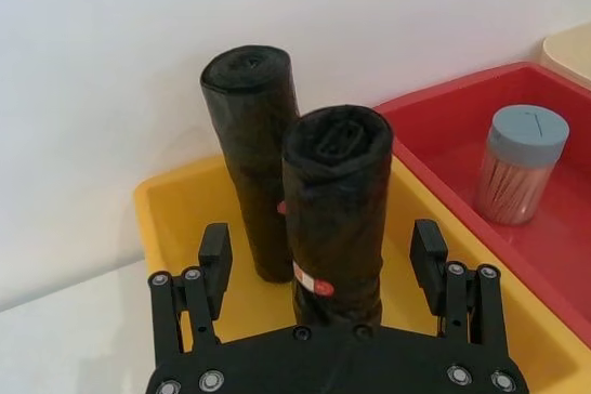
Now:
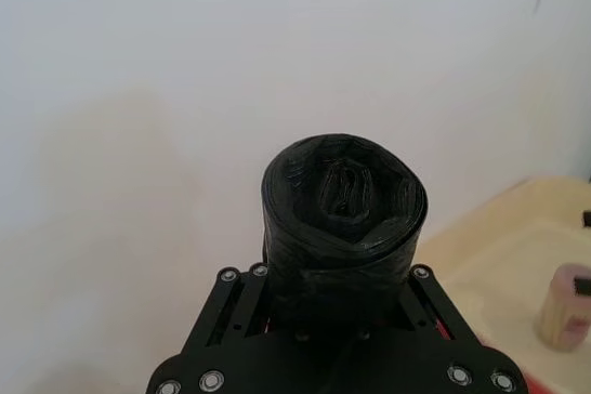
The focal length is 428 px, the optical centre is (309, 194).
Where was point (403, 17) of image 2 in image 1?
out of view
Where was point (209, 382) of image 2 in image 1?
on the gripper
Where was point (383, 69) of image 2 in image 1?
out of view
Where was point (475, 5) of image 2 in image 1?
out of view
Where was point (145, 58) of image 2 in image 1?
out of view
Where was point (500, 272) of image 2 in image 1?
out of view
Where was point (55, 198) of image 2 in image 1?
out of view
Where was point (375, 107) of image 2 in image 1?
out of view
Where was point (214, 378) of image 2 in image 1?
on the gripper
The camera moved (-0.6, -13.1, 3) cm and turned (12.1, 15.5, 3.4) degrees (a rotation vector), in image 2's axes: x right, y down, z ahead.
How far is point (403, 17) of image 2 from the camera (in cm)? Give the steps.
Match in image 1: out of view, so can't triangulate
Depth ~ 32.8 cm
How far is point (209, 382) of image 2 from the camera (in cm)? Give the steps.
Match in image 1: it moves with the camera, so can't triangulate
Depth ~ 11.1 cm
